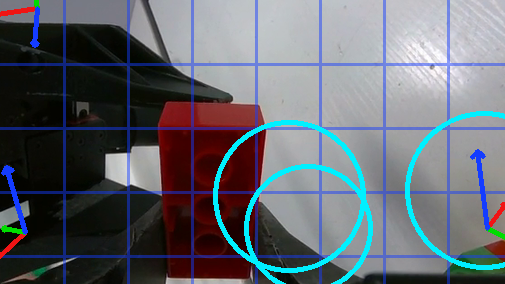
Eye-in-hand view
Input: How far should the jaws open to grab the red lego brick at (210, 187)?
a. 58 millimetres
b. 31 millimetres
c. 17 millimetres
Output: b
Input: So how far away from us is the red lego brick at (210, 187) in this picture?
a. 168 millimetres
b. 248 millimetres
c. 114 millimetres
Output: c
